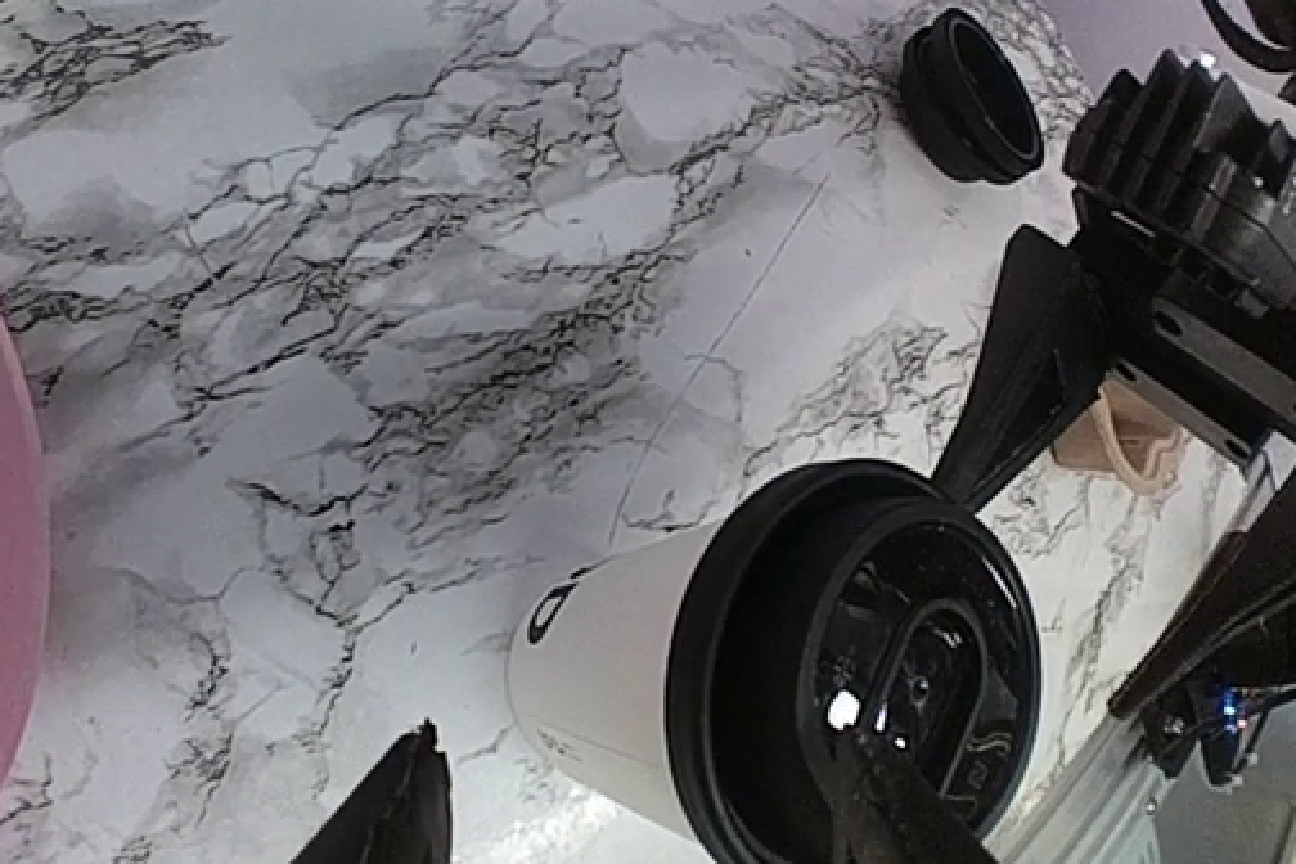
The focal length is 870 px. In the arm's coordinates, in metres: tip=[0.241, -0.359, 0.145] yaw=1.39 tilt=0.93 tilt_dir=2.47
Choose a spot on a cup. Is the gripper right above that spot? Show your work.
Cup: at (621, 682)
Spot straight below the gripper: (359, 690)
Offset right in the picture ≈ 0.028 m
Offset up in the picture ≈ 0.008 m
Picture right, in the arm's axes = (cos(yaw), sin(yaw)) = (cos(1.39), sin(1.39)) = (0.180, 0.984)
Picture up, in the arm's axes = (-sin(yaw), cos(yaw)) = (-0.984, 0.180)
Move = offset right * picture right + offset up * picture up = 0.028 * (0.180, 0.984) + 0.008 * (-0.984, 0.180) = (-0.003, 0.029) m
New position = tip + move = (0.241, -0.359) + (-0.003, 0.029) = (0.238, -0.330) m
Distance to move = sqrt((-0.003)^2 + 0.029^2) = 0.029 m
Lined up (within 0.02 m)? 0.029 >= 0.02, so no
